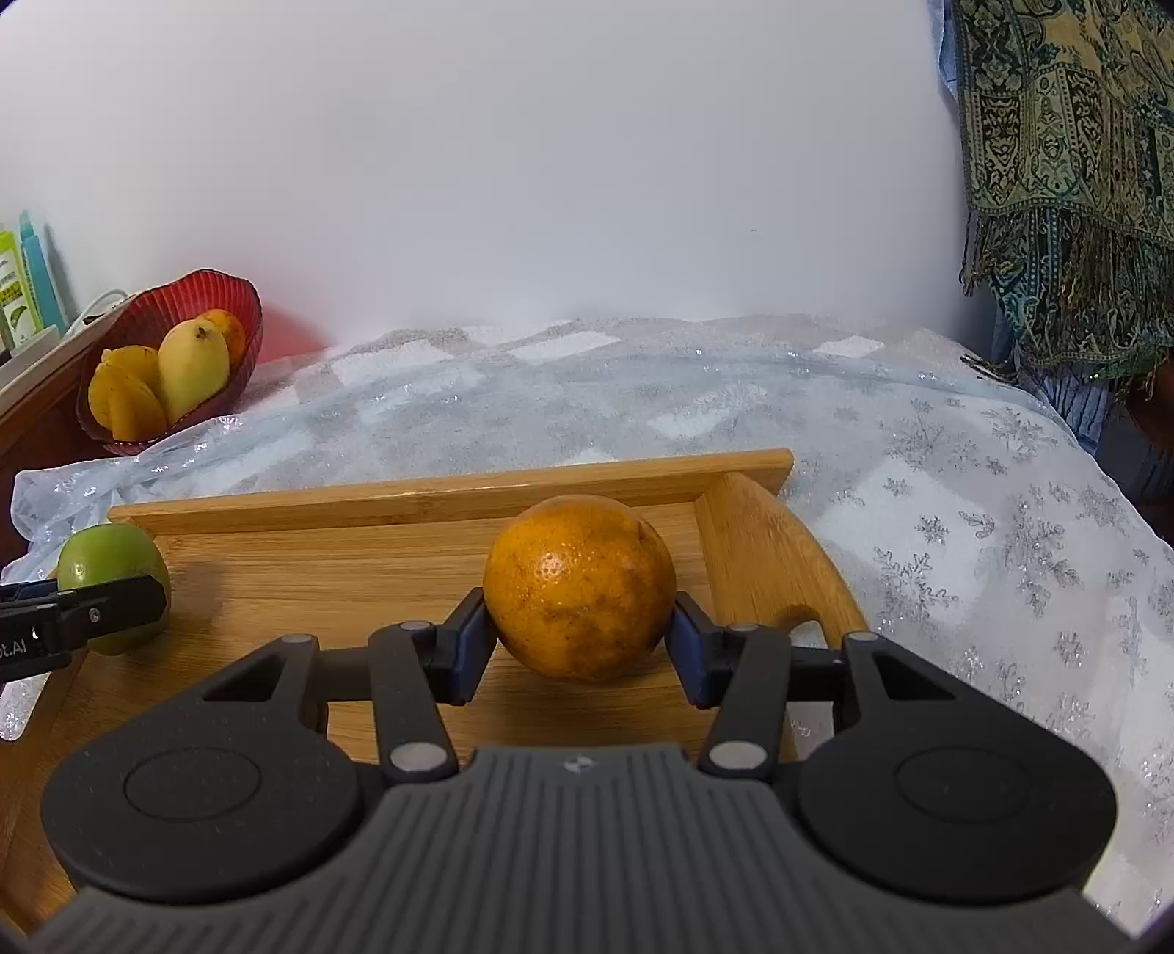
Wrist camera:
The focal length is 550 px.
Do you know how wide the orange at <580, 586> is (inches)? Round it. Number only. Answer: 2
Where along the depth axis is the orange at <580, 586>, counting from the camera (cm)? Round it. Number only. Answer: 12
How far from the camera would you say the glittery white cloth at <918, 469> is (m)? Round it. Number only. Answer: 0.25
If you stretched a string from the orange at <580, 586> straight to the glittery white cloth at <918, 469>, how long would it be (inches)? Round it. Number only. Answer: 9
